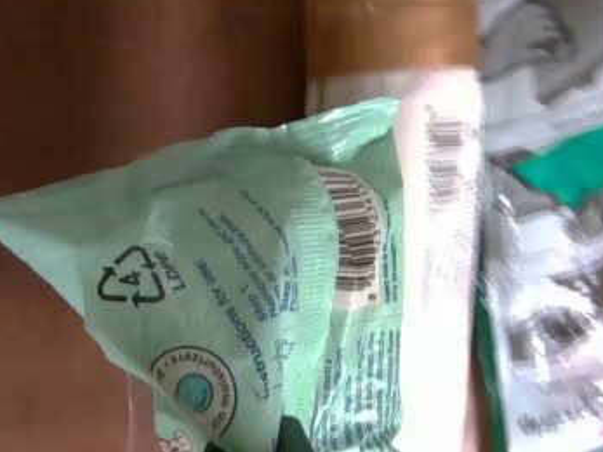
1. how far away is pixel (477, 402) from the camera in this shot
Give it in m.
0.224
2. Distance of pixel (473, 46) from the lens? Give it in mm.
161
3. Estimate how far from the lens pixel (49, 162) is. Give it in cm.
16.6
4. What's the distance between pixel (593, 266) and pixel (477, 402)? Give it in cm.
6.7
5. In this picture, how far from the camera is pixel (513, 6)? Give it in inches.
7.3
